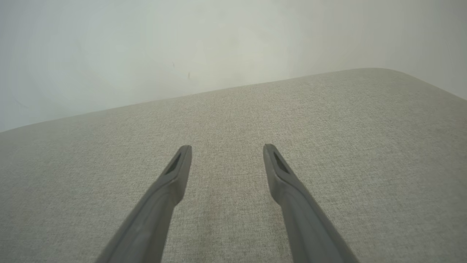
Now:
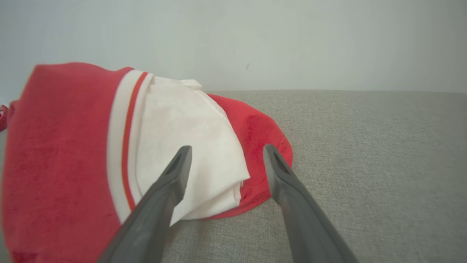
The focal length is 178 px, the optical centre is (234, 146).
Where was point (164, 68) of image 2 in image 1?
[109, 86]
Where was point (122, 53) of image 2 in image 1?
[63, 78]
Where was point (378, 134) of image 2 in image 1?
[273, 110]
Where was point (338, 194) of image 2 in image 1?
[233, 155]
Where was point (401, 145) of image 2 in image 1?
[288, 115]
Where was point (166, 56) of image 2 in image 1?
[108, 75]
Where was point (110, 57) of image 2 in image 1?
[51, 82]
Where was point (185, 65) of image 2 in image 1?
[128, 81]
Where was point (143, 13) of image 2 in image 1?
[79, 38]
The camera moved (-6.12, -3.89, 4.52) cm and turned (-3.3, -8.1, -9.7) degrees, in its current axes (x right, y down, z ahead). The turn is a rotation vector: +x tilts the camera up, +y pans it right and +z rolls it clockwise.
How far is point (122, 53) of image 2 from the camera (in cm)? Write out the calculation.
In image 1: (63, 78)
Lens distortion: too large to triangulate
Estimated depth ≈ 51.5 cm
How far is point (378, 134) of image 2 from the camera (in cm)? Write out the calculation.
In image 1: (273, 110)
Lens distortion: small
With the camera's turn undone = (273, 110) rotated by (3.3, 8.1, 9.7) degrees = (308, 107)
Disparity in x = 308 - 378 = -70 px
Pixels from centre = 308 - 234 = 74 px
Depth = (focal length × move right - pixels from centre × move ahead) / disparity = (178 × (-6.12) - 74 × 4.52) / (-70) = (-1089.36 - 334.48) / (-70) = -1423.84 / (-70) = 20.3 cm
